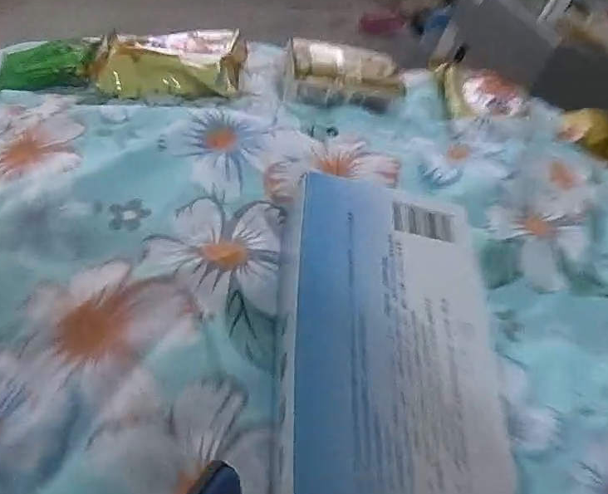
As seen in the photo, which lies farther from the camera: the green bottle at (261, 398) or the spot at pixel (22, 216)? Not in view
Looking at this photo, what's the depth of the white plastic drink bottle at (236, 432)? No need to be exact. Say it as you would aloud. No white plastic drink bottle in this image
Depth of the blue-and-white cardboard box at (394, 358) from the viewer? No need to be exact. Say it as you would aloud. Fifteen centimetres
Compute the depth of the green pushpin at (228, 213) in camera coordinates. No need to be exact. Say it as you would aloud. Not in the image
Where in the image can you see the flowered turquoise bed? (36, 325)
